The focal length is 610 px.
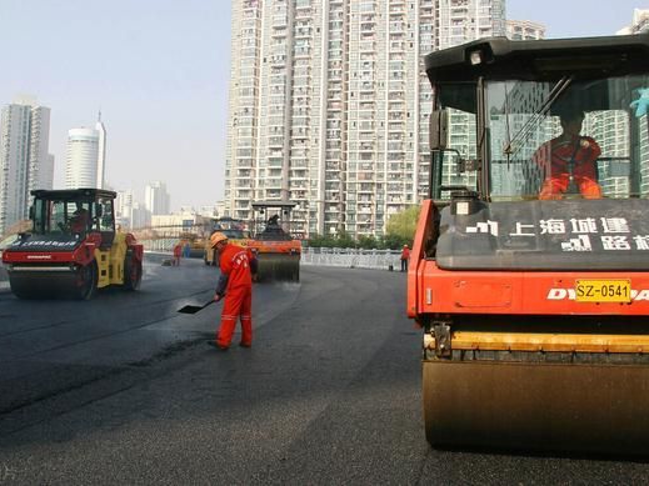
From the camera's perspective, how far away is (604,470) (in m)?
3.15

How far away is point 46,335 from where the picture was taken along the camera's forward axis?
8076 mm

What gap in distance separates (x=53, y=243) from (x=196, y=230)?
38.5m

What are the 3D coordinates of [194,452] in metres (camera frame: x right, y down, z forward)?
(-0.75, 1.21, 3.56)

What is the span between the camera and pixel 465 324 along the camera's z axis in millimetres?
3230

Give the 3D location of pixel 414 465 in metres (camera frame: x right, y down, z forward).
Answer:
(0.49, 1.21, 3.30)

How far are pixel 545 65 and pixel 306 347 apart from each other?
175 inches

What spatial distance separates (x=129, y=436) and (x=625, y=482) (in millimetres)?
2846

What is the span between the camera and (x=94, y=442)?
3.75m

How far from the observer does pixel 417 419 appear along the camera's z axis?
4226 mm

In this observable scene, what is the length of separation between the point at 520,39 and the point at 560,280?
6.24ft

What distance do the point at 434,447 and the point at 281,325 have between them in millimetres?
6070

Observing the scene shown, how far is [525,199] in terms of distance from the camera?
412 cm

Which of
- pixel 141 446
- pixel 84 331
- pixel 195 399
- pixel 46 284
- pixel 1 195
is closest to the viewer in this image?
pixel 141 446

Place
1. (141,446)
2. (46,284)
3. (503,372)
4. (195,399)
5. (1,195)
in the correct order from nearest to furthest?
(503,372)
(141,446)
(195,399)
(46,284)
(1,195)

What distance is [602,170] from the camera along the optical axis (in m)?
4.14

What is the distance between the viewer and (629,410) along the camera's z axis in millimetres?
2931

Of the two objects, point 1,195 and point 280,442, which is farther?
point 1,195

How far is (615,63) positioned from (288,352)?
4550 mm

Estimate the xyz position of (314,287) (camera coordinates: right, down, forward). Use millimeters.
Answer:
(-284, 1303, 17764)

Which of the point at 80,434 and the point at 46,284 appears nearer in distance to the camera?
the point at 80,434

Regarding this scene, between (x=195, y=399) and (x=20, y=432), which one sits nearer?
(x=20, y=432)

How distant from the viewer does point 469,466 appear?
10.6 ft
